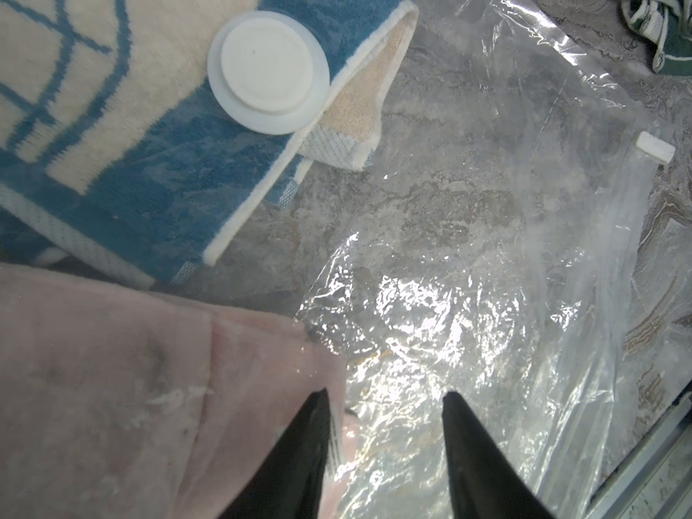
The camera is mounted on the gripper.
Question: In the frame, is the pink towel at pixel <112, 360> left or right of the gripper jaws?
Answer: left

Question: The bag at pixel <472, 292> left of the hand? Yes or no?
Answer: no

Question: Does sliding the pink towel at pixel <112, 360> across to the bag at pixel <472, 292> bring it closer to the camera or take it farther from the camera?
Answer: farther

